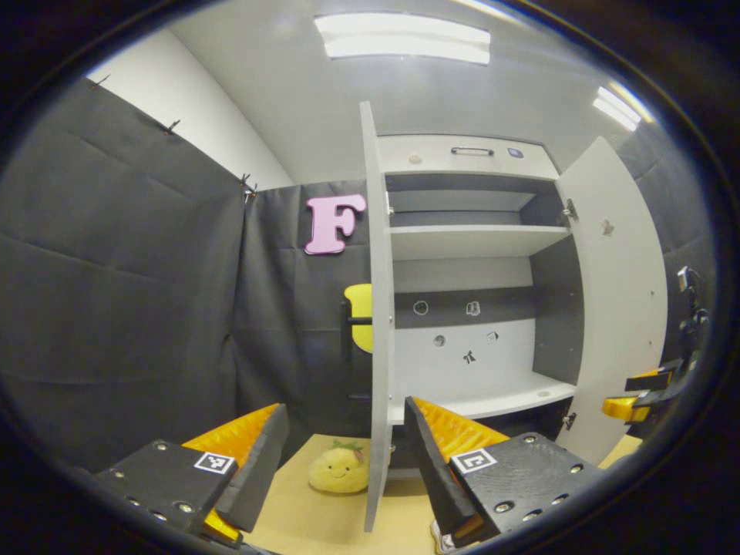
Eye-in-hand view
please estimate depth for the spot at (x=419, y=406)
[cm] 11.6 centimeters
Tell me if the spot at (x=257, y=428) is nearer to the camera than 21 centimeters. yep
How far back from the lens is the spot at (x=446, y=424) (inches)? 3.6 inches
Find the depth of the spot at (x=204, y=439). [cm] 6.5 centimeters
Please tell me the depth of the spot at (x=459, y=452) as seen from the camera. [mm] 65 millimeters
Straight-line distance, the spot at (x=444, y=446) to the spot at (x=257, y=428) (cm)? 8.4 centimeters
